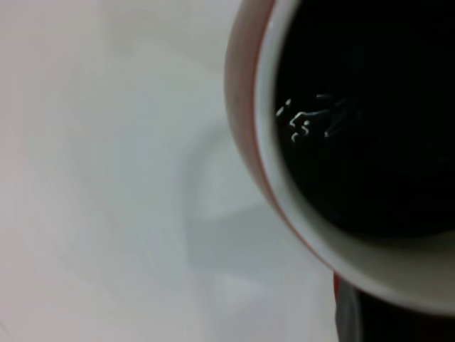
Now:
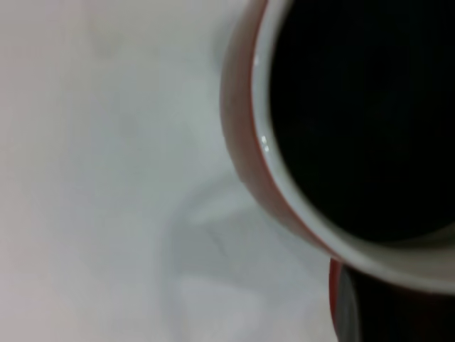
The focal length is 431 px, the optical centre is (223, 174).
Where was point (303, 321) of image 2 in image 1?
[171, 33]
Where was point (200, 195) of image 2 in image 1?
out of view
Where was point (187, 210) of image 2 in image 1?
out of view
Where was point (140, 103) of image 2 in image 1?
out of view
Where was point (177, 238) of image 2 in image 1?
out of view
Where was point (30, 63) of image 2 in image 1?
out of view
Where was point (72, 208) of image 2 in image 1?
out of view
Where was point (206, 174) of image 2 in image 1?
out of view
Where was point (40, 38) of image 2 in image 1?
out of view
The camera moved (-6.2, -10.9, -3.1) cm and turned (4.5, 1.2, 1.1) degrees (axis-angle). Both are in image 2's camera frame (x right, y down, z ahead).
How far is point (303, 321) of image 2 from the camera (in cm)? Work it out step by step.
Match in image 1: (171, 33)
Lens distortion: small
Without the rotation = (171, 33) rotated by (-4.5, -1.2, -1.1) degrees = (161, 70)
Parallax in y = 70 - 321 = -251 px
Pixels from centre = 70 - 174 = -104 px
Depth = (focal length · move down - pixels from centre · move ahead) / parallax = (431 · (-10.9) - (-104) · (-3.1)) / (-251) = (-4697.9 - 322.4) / (-251) = -5020.3 / (-251) = 20.0 cm
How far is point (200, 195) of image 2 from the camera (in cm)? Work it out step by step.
Match in image 1: out of view, so can't triangulate
Depth ≈ 19.1 cm
